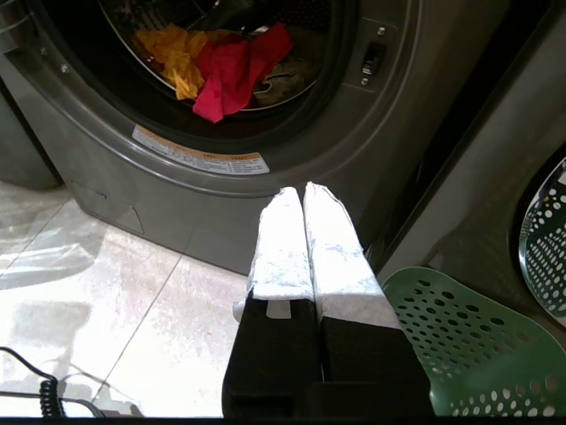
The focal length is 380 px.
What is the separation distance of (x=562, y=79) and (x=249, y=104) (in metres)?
0.429

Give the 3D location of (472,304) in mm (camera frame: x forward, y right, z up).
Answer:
(568, 278, -135)

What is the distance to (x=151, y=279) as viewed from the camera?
0.818 metres

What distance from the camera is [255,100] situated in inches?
24.66

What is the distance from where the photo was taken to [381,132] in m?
0.435

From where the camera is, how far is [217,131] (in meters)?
0.596

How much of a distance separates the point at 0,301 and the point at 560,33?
0.972 meters

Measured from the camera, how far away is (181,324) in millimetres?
773

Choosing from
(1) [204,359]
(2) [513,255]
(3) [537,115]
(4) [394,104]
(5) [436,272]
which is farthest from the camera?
(1) [204,359]

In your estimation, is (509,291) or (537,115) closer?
(537,115)

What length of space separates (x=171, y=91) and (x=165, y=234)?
304 millimetres

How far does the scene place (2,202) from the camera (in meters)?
0.881

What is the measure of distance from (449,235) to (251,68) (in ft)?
1.312

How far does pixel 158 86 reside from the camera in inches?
24.68

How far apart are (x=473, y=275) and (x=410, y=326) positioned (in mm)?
189

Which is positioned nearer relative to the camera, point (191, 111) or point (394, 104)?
point (394, 104)

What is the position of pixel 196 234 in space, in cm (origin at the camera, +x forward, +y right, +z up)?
(75.5, -17.4, -4.3)

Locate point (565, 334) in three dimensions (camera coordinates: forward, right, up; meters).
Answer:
(0.541, 0.394, -0.170)

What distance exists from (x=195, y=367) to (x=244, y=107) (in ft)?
1.618

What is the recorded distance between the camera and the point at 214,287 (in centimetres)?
82.4

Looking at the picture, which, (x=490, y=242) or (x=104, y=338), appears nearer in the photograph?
(x=490, y=242)

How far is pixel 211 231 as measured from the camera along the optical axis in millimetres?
727

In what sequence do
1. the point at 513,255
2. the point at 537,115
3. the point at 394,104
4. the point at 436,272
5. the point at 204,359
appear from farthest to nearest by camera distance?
the point at 204,359 → the point at 436,272 → the point at 513,255 → the point at 394,104 → the point at 537,115
